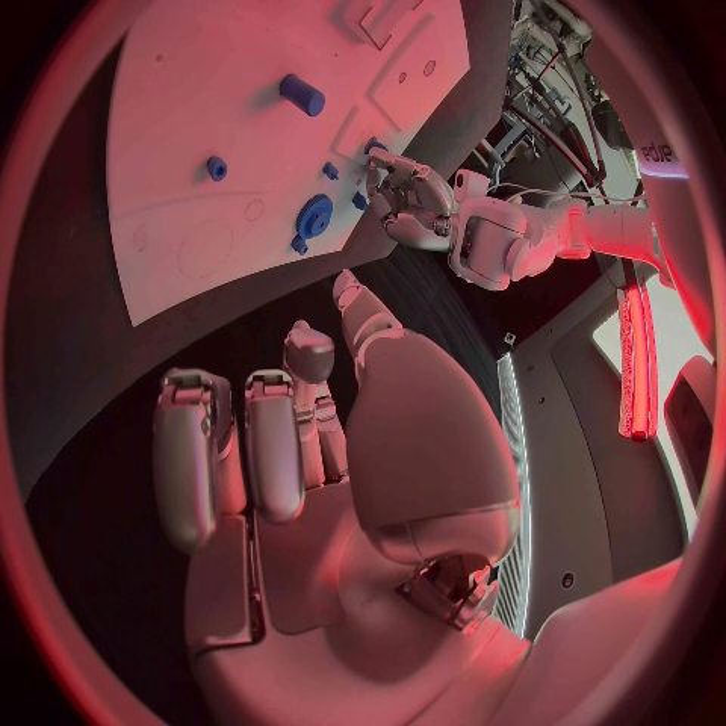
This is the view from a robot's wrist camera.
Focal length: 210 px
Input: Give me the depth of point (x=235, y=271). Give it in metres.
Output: Roughly 0.219 m from the viewpoint.
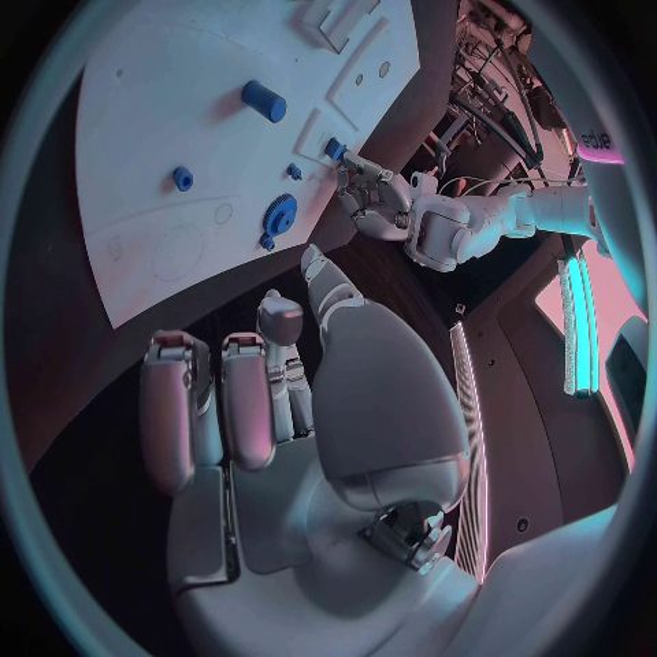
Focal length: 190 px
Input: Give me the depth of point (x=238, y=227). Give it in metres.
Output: Roughly 0.210 m from the viewpoint.
